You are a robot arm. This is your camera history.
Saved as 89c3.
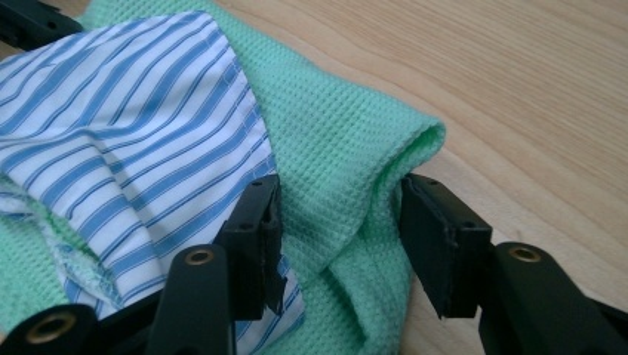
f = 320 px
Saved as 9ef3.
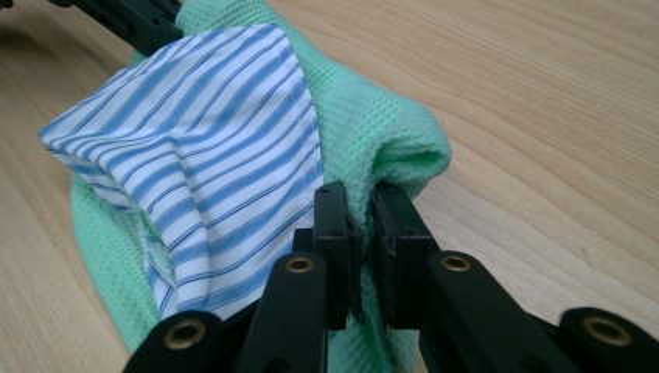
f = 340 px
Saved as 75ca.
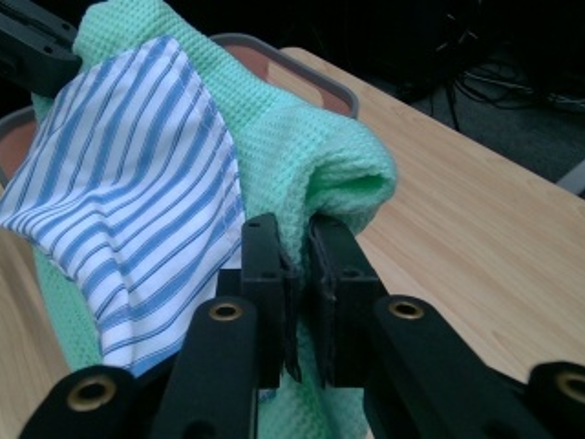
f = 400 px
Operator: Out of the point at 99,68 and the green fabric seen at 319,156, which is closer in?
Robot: green fabric seen at 319,156
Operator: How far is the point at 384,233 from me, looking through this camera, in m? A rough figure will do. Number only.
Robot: 0.36
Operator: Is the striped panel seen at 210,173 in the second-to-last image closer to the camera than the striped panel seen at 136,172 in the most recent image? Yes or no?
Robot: Yes
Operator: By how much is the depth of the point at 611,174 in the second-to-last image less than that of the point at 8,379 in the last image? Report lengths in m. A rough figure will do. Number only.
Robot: 0.12
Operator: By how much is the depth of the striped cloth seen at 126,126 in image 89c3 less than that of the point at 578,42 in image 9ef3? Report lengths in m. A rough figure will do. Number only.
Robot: 0.08
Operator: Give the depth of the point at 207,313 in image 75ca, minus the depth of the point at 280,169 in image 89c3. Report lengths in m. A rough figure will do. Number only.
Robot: -0.03
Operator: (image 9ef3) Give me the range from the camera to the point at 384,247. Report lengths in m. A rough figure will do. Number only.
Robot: 0.08
